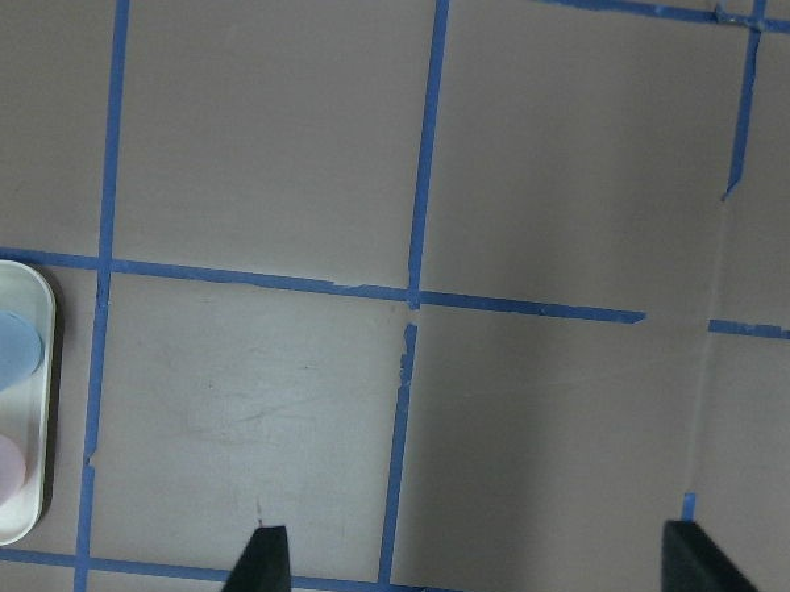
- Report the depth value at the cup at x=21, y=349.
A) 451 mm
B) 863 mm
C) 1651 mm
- A
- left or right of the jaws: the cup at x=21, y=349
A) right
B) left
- B
